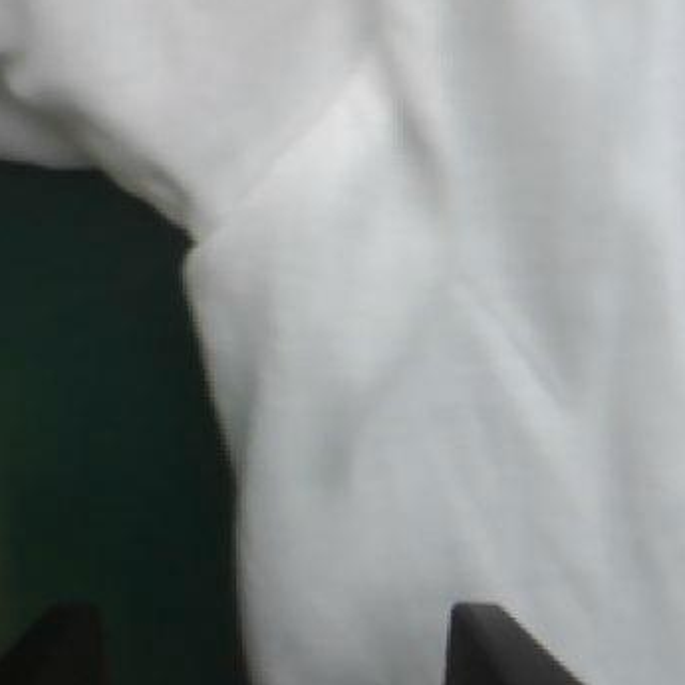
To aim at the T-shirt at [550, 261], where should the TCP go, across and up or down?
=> I'd say 1.4 inches to the right and 1.8 inches up.
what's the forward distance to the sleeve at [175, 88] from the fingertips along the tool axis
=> 1.4 inches or so.
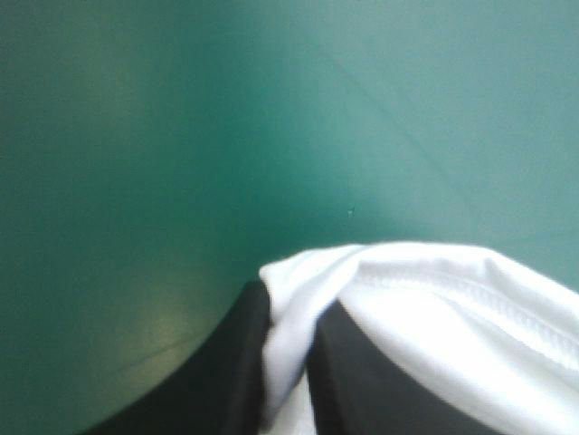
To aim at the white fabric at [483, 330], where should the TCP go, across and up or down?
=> I'd say 2.5 inches to the right and 0.9 inches down.
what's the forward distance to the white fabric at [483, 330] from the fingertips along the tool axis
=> 0.9 inches or so.
